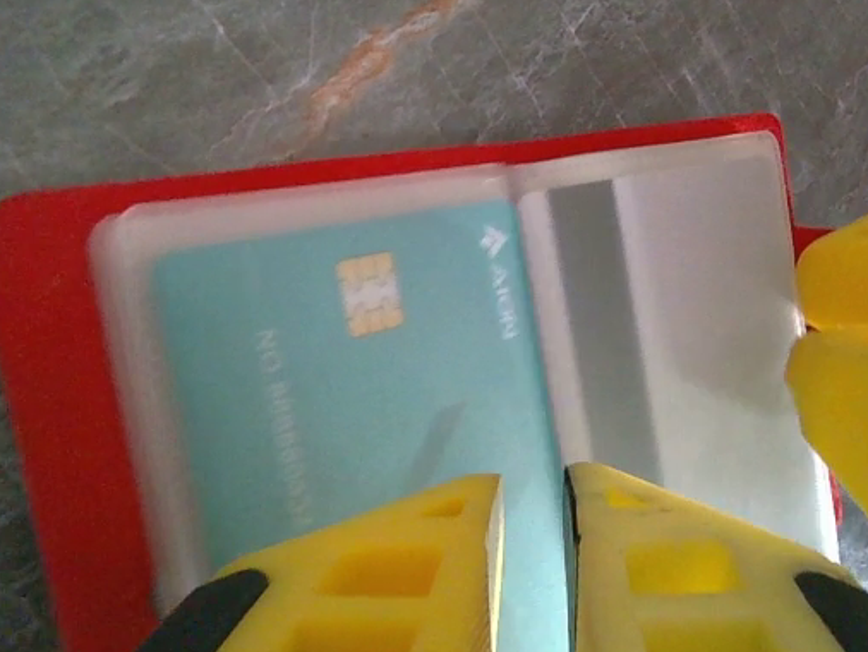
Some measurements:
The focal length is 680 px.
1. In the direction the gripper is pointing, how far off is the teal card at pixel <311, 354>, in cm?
0.6 centimeters
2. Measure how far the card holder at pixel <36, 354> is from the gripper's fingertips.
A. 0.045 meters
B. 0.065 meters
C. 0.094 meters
B
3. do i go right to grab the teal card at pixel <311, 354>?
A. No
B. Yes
A
